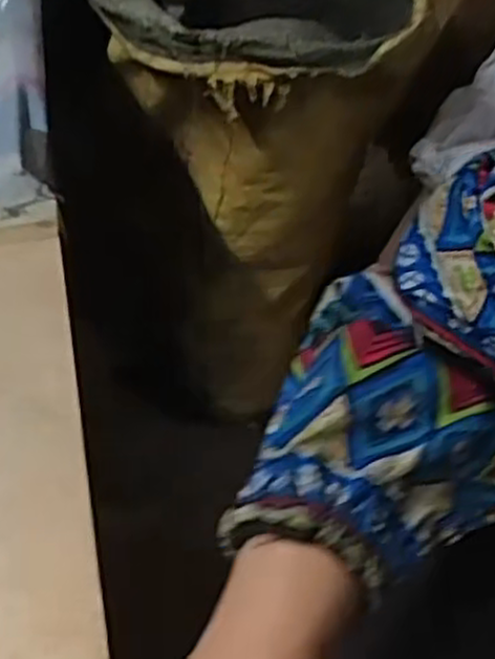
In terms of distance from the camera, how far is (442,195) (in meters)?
0.34

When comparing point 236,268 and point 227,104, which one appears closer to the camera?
point 227,104

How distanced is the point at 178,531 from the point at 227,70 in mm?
754

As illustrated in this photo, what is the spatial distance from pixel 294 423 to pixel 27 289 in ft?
0.69

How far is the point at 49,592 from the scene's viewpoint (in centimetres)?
33.0

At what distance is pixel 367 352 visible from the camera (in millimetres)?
314

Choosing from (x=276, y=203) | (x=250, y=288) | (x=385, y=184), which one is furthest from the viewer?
(x=385, y=184)

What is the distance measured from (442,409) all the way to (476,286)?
2.00 inches

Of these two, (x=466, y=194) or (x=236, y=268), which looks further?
(x=236, y=268)

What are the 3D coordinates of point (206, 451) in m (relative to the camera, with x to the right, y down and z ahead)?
(-0.065, 0.190, 1.270)

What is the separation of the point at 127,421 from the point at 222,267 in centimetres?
38.2

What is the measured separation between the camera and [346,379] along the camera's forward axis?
30.9 cm

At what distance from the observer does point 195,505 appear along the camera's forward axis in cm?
125.3

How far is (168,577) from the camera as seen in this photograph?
121.5cm

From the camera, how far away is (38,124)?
1.808ft

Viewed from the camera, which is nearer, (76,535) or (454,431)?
(454,431)

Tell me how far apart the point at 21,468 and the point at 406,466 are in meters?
0.18

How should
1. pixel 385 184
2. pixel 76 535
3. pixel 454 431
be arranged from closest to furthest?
pixel 454 431, pixel 76 535, pixel 385 184

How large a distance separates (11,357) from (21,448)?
61 millimetres

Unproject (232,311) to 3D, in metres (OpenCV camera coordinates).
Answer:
(-0.019, -0.022, 1.016)

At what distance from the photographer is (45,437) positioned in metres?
0.38

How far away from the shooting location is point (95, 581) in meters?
0.33

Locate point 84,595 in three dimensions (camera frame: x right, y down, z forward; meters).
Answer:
(-0.067, 0.109, 0.330)
